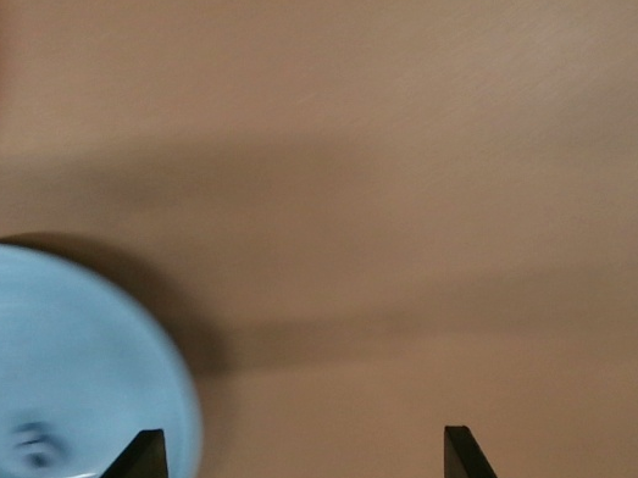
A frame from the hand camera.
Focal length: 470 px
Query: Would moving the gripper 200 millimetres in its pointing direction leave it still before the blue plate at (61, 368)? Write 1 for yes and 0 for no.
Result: 0
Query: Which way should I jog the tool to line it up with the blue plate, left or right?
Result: left
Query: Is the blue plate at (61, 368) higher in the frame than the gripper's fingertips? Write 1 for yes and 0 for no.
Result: 1
